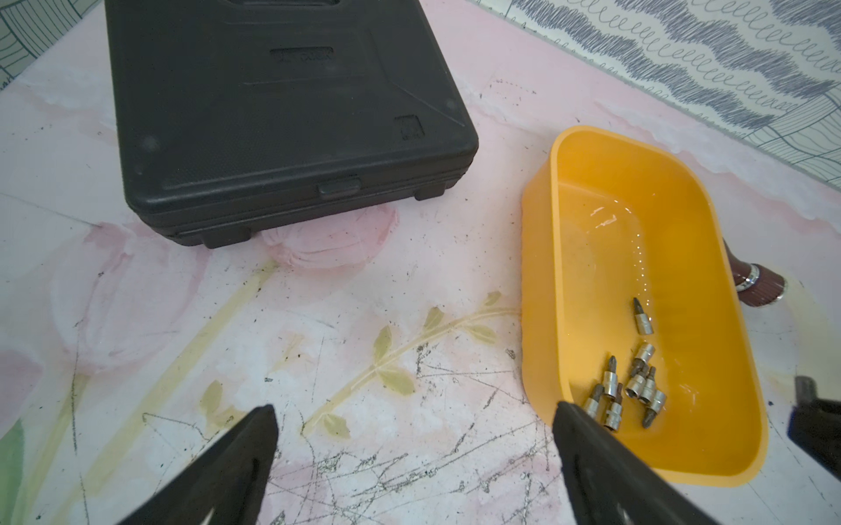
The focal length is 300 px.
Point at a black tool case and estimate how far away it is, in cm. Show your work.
Pixel: (290, 108)
Edges: (117, 127), (459, 95)
Size in the image = sqrt((459 - 117)^2 + (127 - 95)^2) = 343 px
Actual size ≈ 21.9 cm
Distance = focal length * actual size / size in the image = 300 * 21.9 / 343 = 19.2 cm
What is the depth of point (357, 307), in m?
0.228
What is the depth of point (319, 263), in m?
0.232
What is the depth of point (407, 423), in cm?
21.1
